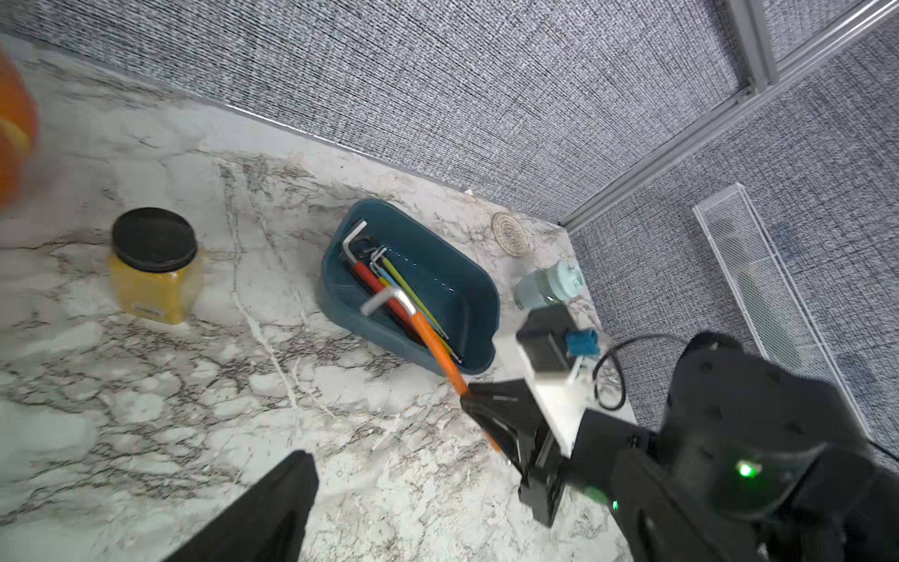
The estimated depth of the yellow jar at (153, 277) from the camera is 216mm.
To be in line with the yellow jar at (153, 277), the fingertips should slide 211mm left.
